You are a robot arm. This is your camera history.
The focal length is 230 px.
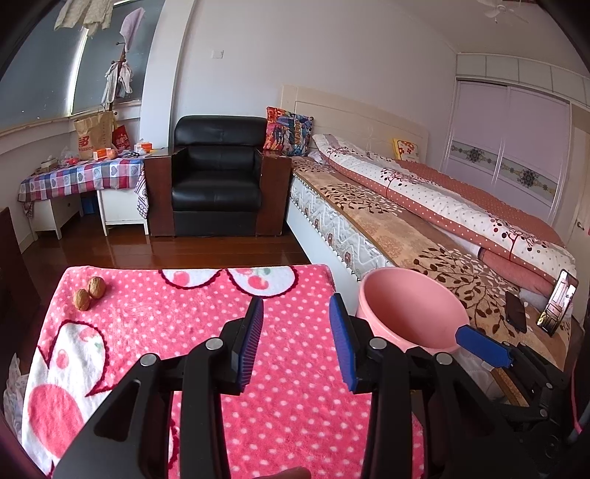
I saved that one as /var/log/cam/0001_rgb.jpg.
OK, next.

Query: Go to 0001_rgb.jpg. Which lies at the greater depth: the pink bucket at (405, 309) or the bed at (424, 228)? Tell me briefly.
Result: The farther one is the bed.
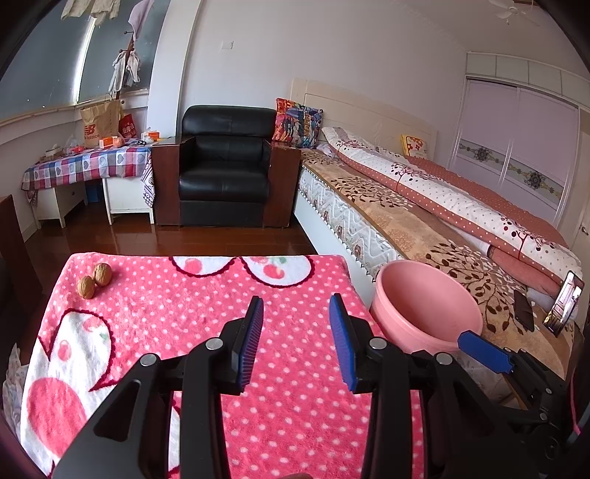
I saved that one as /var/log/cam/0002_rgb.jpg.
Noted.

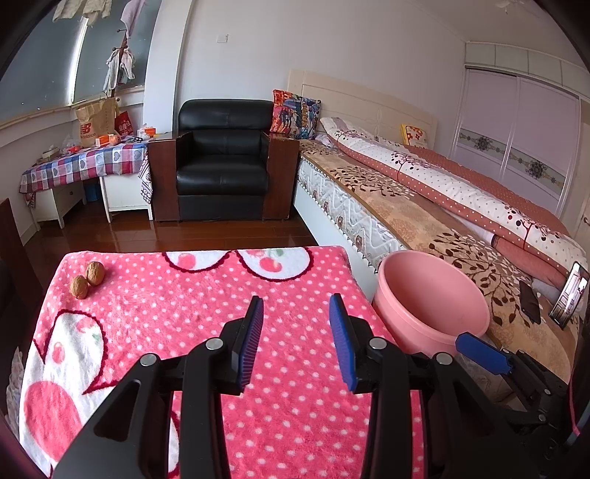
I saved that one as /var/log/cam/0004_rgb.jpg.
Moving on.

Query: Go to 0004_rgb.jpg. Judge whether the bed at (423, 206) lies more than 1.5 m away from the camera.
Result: nope
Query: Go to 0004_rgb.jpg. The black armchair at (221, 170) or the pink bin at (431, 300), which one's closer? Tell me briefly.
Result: the pink bin
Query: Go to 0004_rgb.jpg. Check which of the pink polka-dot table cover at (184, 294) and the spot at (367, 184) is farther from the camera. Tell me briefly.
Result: It's the spot at (367, 184).
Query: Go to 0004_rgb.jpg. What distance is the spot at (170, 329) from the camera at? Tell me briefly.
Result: About 0.23 m.
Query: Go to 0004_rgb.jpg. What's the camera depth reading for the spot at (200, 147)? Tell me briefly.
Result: The spot at (200, 147) sits about 1.45 m away.
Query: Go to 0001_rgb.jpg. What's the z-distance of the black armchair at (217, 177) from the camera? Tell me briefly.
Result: 1.42 m from the camera.
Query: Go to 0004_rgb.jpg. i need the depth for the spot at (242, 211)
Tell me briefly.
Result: Close to 1.39 m.
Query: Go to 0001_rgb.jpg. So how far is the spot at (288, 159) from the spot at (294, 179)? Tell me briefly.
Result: Straight line: 0.13 m.
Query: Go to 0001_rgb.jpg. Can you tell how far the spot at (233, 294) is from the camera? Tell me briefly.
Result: Looks like 0.35 m.
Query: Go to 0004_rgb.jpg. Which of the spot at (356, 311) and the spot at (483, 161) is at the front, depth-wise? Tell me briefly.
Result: Closer: the spot at (356, 311)
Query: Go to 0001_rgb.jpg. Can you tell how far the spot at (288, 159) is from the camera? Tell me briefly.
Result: The camera is 1.31 m from the spot at (288, 159).
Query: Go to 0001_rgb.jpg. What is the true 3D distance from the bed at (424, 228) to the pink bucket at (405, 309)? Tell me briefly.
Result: About 0.38 m, straight-line.
